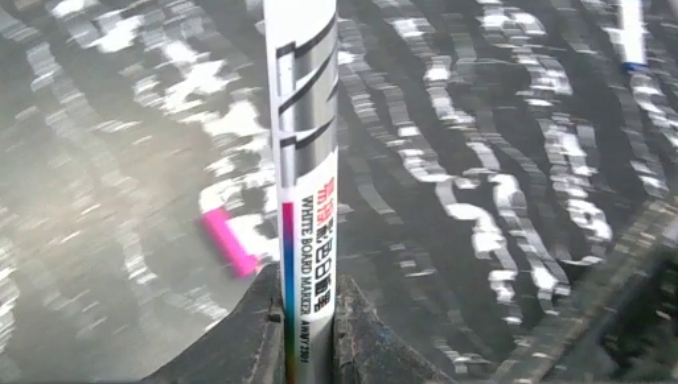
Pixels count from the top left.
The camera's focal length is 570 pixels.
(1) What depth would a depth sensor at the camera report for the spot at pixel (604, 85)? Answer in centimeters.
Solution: 51.8 cm.
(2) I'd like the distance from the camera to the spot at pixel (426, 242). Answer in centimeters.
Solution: 39.1 cm.
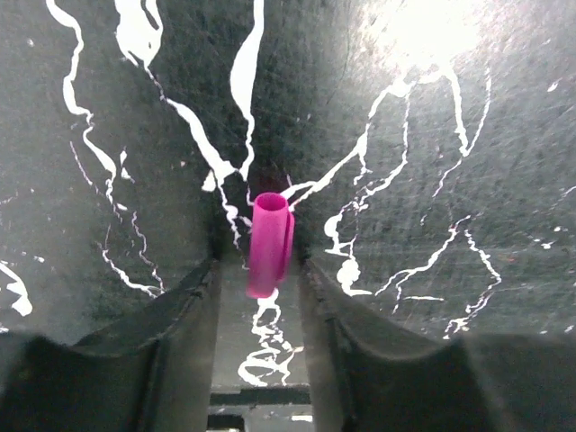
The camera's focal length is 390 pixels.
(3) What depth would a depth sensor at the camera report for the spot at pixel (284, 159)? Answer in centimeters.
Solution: 11.9 cm.
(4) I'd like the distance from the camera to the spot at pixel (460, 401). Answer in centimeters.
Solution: 3.5 cm.
